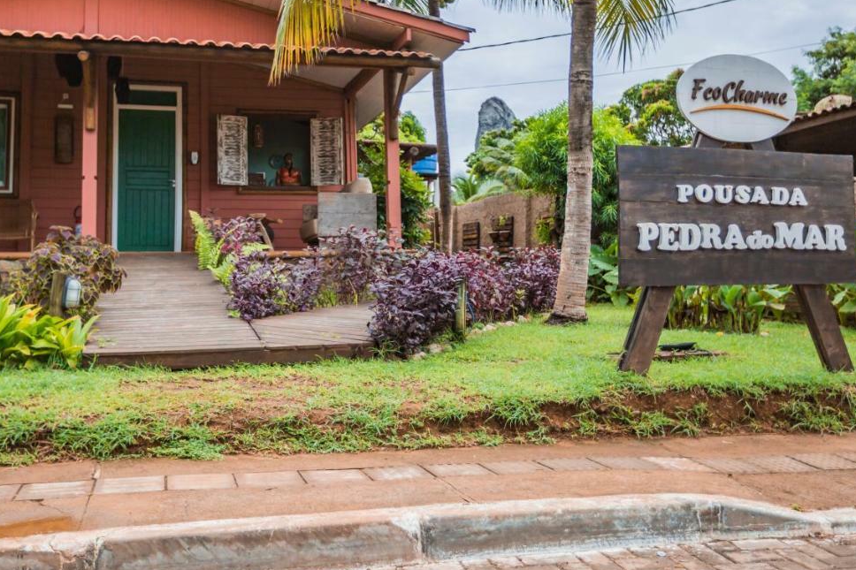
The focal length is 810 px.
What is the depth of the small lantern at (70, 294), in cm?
673.4
